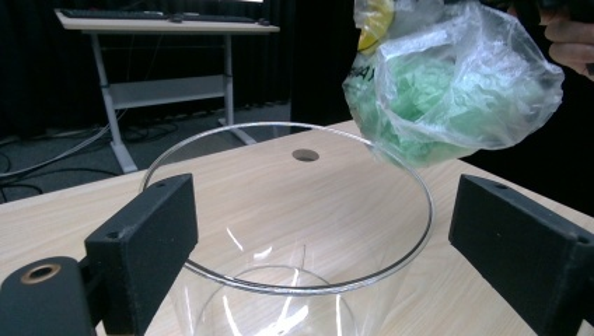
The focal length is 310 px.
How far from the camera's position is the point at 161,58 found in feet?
6.555

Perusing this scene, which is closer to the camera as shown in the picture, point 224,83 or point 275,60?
point 224,83

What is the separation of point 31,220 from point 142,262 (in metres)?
0.398

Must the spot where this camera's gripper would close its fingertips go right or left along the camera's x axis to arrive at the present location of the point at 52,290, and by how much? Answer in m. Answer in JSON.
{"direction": "left", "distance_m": 0.052}

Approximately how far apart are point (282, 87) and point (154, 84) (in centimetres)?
130.5

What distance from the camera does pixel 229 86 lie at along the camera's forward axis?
6.632 ft

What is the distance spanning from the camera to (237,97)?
8.733ft

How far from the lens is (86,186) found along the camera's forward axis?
41.5 cm

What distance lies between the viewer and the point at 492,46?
219 mm

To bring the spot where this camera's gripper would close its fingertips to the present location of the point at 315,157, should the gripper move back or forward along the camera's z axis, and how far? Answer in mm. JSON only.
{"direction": "forward", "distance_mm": 112}

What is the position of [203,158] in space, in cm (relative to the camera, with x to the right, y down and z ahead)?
(-6.3, -0.6, 20.5)

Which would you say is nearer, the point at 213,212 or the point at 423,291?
the point at 213,212

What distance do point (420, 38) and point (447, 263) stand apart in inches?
9.79

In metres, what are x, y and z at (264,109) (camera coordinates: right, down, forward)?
(-0.304, -0.538, 2.801)

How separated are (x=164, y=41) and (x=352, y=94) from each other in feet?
6.742

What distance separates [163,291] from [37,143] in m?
2.367

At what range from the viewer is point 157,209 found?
0.239 ft

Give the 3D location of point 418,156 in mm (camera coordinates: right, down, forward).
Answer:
(94, -9, 236)

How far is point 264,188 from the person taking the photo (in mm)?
230

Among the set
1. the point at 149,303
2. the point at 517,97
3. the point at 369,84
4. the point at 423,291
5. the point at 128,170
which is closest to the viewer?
the point at 149,303

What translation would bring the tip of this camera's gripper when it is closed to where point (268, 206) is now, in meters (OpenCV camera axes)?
(-0.032, 0.022, 0.122)

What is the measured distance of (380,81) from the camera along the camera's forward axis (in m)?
0.229

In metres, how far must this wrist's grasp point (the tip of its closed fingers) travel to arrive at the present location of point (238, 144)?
0.119

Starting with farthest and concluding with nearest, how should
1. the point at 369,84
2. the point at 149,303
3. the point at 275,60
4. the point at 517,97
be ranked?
1. the point at 275,60
2. the point at 369,84
3. the point at 517,97
4. the point at 149,303

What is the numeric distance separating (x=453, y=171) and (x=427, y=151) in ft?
1.169

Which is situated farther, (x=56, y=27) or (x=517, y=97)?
(x=56, y=27)

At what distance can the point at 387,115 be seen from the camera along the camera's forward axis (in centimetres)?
23.1
